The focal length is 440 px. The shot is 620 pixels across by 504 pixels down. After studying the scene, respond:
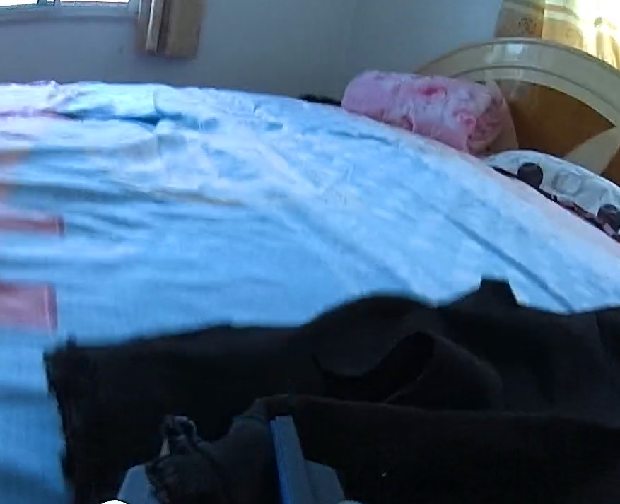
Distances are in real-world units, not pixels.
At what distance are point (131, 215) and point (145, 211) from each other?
0.017 m

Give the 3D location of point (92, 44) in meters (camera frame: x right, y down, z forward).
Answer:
(-1.028, -1.108, 1.822)

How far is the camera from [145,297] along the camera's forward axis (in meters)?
0.247

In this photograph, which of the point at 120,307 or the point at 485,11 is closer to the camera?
the point at 120,307

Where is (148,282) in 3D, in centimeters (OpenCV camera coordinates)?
(-10.3, 1.8, 26.4)

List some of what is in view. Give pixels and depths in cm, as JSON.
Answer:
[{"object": "bed sheet", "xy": [173, 203], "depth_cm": 39.4}]

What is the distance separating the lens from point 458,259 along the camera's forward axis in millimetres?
454

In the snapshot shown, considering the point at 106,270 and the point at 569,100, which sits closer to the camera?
the point at 106,270

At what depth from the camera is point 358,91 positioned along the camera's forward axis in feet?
5.222

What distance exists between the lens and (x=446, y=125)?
4.524 feet

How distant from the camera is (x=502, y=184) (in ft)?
3.344

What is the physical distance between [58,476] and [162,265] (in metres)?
0.176

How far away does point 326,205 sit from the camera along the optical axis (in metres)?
0.497

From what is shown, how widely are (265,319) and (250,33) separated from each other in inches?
91.71

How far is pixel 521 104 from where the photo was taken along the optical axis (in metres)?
1.534

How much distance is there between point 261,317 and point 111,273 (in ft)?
0.336

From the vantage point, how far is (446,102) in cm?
141.1

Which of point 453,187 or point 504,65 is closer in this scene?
point 453,187
